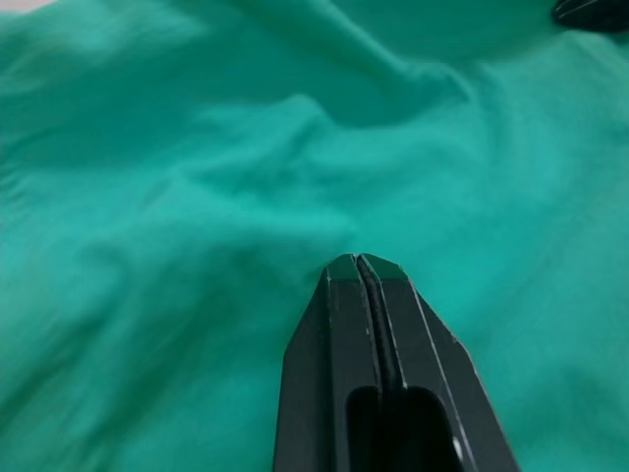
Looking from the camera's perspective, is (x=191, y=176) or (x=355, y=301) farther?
(x=191, y=176)

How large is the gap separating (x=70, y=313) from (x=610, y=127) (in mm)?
161

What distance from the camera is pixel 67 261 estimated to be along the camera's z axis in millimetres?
82

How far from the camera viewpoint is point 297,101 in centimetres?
11.6

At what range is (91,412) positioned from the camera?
2.91 inches

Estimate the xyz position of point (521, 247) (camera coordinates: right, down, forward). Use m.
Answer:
(0.056, 0.003, 0.104)

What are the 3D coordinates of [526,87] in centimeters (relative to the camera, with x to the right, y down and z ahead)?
(7.3, -5.1, 13.0)

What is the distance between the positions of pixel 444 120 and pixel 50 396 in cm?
12.3

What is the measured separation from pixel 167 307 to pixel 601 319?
0.100 meters

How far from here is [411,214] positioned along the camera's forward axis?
0.107 m

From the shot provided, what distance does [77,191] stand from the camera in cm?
9.7

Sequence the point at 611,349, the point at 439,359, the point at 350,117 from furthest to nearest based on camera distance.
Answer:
the point at 350,117 → the point at 611,349 → the point at 439,359

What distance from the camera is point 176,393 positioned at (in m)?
0.080

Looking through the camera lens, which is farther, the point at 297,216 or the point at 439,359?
the point at 297,216

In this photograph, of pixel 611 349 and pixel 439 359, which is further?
pixel 611 349

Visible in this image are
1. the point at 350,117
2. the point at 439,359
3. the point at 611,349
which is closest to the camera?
the point at 439,359

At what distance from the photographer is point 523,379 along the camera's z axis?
3.43 inches

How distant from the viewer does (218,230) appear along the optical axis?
87mm

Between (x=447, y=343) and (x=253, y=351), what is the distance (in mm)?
43

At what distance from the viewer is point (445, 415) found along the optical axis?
0.177ft

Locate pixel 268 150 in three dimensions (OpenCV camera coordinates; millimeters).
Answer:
(-12, -23, 105)

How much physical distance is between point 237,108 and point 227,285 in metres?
0.055

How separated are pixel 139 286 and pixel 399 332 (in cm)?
5.3
